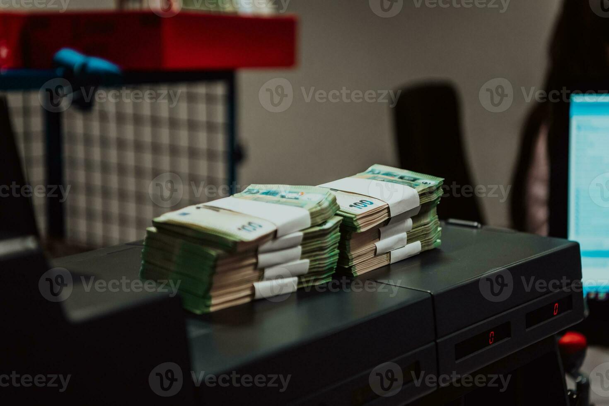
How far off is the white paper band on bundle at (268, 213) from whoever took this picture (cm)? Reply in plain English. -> The camera is separated from the white paper band on bundle at (268, 213) by 70 centimeters.
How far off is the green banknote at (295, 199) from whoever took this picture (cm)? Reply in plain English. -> The camera is separated from the green banknote at (295, 199) by 73 centimeters.
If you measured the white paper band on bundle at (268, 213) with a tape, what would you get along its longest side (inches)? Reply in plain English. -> The estimated length of the white paper band on bundle at (268, 213) is 3 inches.
